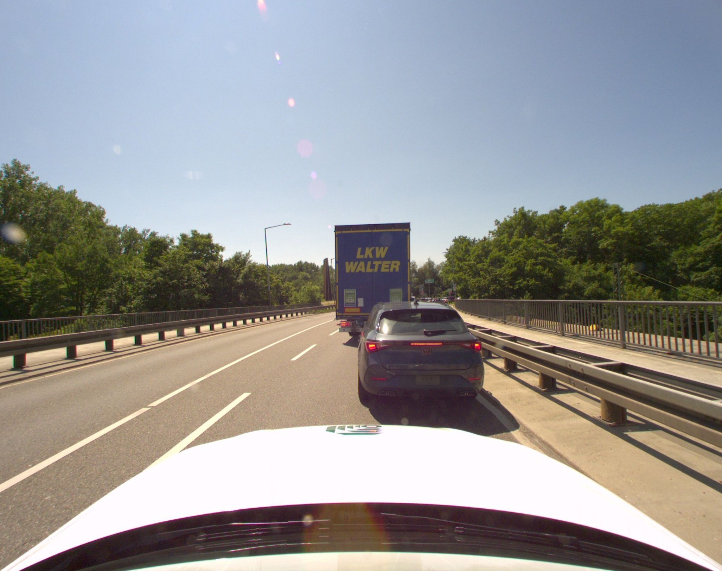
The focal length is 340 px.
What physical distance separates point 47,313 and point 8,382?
126 feet

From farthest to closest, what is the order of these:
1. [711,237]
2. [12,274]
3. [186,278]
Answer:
[711,237], [12,274], [186,278]

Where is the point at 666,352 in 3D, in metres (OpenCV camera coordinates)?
(5.68, 1.24, 6.54)

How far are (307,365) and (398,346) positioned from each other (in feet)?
13.1

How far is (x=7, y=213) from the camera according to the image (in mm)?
47466

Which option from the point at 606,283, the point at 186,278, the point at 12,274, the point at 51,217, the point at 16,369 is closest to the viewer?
the point at 16,369

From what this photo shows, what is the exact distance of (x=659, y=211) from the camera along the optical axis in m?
58.0

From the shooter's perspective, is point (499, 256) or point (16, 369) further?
point (499, 256)

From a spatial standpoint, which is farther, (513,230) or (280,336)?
(513,230)

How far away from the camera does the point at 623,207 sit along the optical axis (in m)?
58.9

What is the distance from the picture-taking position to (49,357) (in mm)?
8897

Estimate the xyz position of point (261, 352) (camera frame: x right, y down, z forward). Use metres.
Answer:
(-2.91, 1.93, 9.81)

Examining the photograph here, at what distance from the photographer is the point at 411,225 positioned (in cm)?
1141

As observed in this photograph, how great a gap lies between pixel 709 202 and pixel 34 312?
88117 millimetres

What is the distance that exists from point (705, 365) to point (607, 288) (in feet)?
150

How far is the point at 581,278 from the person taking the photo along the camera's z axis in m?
45.6

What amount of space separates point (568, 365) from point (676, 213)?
2760 inches

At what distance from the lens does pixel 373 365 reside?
14.3 ft

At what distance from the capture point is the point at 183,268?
1130 inches

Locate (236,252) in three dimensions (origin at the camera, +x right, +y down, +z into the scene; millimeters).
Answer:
(-12947, -3373, 34988)

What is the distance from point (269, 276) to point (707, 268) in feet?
196

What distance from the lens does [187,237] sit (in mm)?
33402

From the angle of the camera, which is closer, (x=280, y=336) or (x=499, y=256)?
(x=280, y=336)
